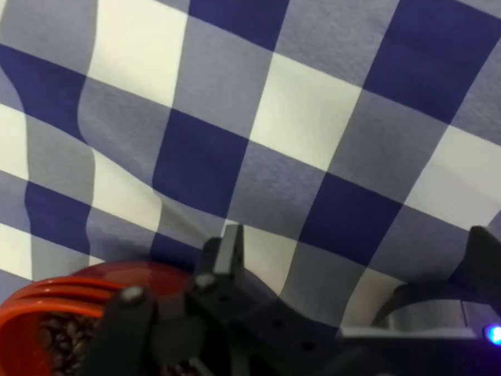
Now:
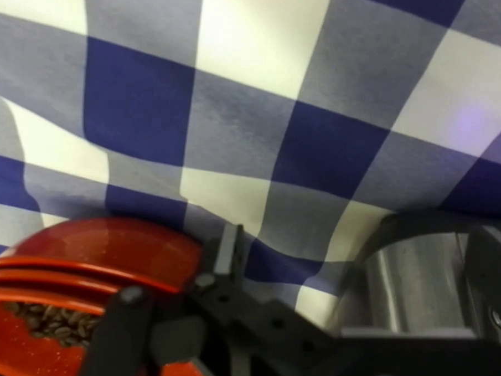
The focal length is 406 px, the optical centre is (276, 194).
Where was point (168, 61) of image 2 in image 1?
[229, 132]
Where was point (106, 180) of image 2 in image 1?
[155, 228]
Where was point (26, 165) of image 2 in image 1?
[92, 209]
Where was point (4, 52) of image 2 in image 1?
[108, 114]
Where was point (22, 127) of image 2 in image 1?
[99, 175]
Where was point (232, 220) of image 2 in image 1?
[258, 276]
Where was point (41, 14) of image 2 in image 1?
[142, 90]
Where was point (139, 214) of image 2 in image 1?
[176, 264]
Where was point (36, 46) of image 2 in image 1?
[133, 111]
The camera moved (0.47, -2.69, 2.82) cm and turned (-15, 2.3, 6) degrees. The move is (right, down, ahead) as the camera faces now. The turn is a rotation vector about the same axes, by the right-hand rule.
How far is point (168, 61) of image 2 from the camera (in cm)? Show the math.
In image 1: (229, 132)
Lens distortion: small
Without the rotation = (229, 132) rotated by (15, -2.3, -6) degrees = (195, 22)
Disparity in y = 22 - 61 = -39 px
Pixels from centre = 22 - 194 = -172 px
Depth = (focal length * move down - pixels from centre * move ahead) / disparity = (406 * (-2.69) - (-172) * 2.82) / (-39) = (-1092.14 - (-485.04)) / (-39) = -607.1 / (-39) = 15.6 cm
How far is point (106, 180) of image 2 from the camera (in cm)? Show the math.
In image 1: (155, 228)
Lens distortion: small
Without the rotation = (155, 228) rotated by (15, -2.3, -6) degrees = (135, 135)
Disparity in y = 135 - 180 = -45 px
Pixels from centre = 135 - 194 = -59 px
Depth = (focal length * move down - pixels from centre * move ahead) / disparity = (406 * (-2.69) - (-59) * 2.82) / (-45) = (-1092.14 - (-166.38)) / (-45) = -925.76 / (-45) = 20.6 cm
